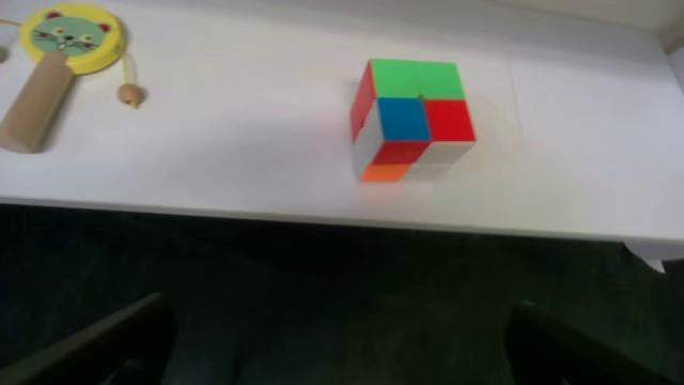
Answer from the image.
Prompt: Suppose the picture is reflected across a vertical line. Would the cat rattle then sit to the right or left of the coloured cube seen at x=412, y=126?
Response: right

Prompt: In pixel coordinates where y counts downward from the top row, which of the coloured cube seen at x=412, y=126 or the cat rattle has the larger y value?
Response: the coloured cube

Prompt: Which side edge of the image, left or right, would the wooden handle reach first if pushed sideways along the shortest route out?
Response: left

Prompt: Suppose I rotate this shot 90° clockwise to make it portrait. Will the cat rattle sit lower or higher in the frame than the coloured cube seen at x=412, y=126?
Response: higher

